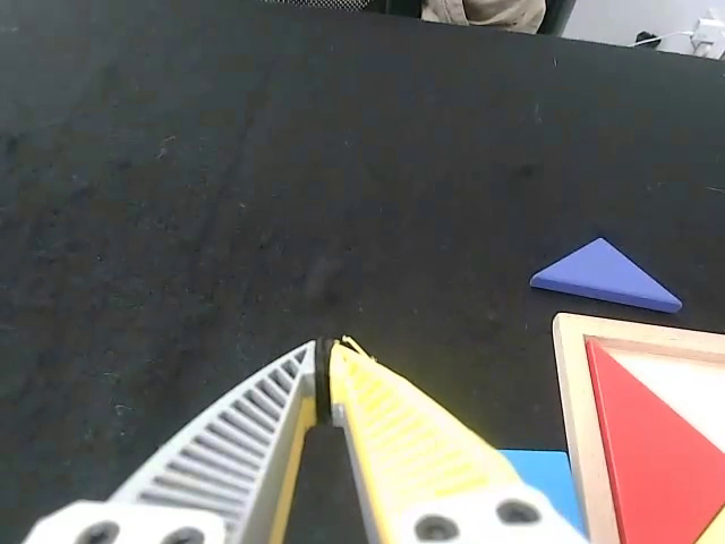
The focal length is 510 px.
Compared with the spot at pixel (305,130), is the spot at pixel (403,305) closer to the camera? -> Yep.
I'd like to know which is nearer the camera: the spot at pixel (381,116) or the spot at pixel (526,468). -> spot at pixel (526,468)
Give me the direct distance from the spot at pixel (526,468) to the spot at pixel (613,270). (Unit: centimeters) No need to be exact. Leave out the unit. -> 11
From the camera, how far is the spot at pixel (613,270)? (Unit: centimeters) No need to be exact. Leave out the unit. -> 24
